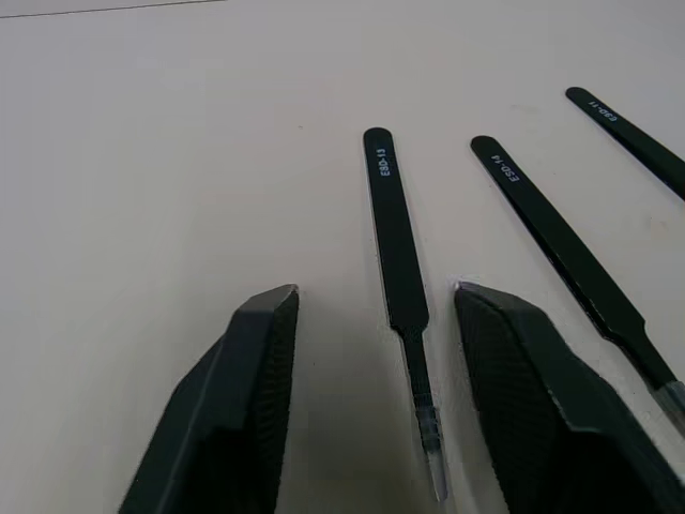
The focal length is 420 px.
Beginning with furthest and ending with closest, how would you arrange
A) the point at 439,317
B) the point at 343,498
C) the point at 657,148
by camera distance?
the point at 657,148 > the point at 439,317 > the point at 343,498

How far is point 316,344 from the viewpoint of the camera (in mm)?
94

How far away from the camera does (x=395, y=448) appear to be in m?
0.081

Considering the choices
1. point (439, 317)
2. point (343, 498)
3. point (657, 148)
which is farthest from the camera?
point (657, 148)

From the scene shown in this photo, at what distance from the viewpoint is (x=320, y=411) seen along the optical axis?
0.280 ft

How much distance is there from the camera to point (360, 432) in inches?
3.25

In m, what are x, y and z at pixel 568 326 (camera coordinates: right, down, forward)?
(0.052, 0.016, 0.097)

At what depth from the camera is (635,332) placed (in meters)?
0.094

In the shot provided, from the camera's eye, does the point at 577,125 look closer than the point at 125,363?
No

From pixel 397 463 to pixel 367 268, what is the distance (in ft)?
0.149

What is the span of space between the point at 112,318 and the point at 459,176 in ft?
0.330

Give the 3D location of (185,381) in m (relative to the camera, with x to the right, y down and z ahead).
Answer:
(-0.024, 0.019, 0.065)

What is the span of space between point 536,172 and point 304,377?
0.304 feet

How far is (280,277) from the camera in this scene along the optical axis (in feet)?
0.343

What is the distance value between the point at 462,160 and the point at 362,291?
0.058 m

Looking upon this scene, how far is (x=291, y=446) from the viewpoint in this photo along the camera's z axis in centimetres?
8.1

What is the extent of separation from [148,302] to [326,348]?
44 mm

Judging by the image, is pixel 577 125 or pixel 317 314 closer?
pixel 317 314

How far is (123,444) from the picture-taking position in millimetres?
80

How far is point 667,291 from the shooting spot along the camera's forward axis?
0.101 meters

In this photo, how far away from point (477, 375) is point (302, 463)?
0.126 ft

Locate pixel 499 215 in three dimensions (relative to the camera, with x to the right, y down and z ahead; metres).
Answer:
(0.044, -0.011, 0.118)
